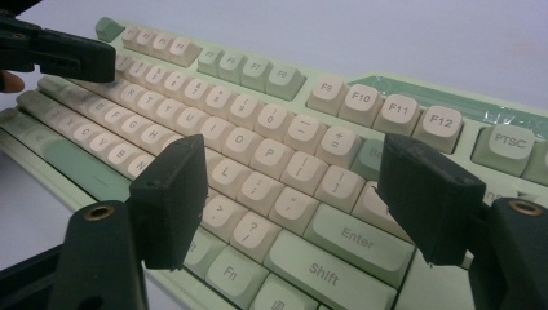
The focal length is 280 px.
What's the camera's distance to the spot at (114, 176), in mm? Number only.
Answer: 155
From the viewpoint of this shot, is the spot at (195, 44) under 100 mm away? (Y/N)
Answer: N
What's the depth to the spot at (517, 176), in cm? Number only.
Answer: 11.3
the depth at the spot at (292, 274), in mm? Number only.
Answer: 109
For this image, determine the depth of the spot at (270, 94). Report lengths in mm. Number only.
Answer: 167
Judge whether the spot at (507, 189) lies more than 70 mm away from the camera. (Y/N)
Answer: Y
